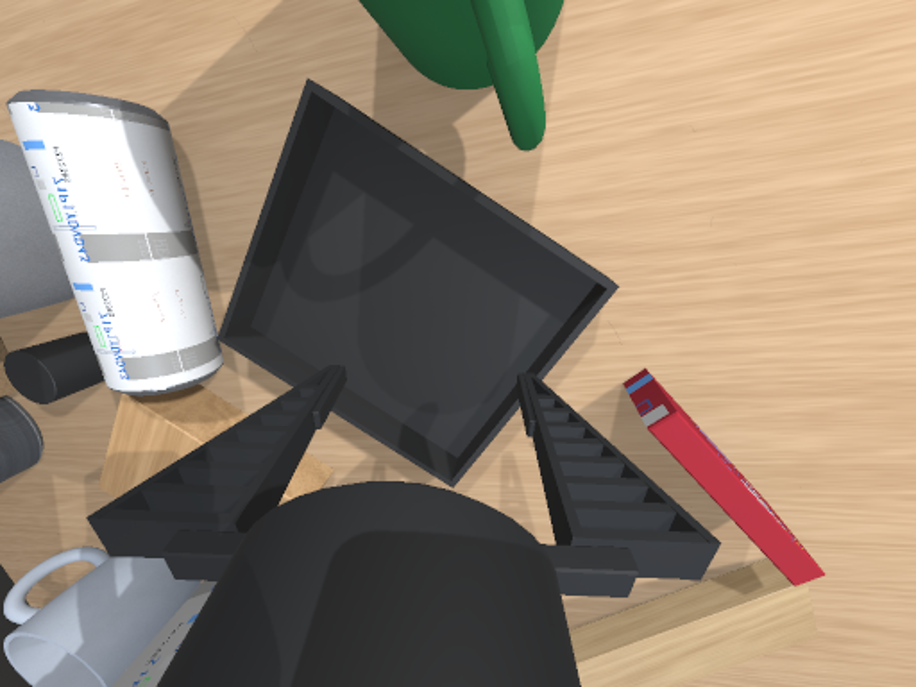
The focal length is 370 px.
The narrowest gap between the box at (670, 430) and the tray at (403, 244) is 0.041 m.
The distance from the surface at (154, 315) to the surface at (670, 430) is 0.238 m.
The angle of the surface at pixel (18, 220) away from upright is 3°.
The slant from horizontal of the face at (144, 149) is 81°.
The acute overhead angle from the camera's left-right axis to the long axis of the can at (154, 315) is 90°.
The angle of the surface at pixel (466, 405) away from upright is 90°.
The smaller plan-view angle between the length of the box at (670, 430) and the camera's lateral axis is 45°.
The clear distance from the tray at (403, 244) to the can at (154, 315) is 0.007 m.
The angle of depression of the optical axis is 68°.
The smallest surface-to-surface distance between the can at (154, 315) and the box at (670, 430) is 0.222 m.
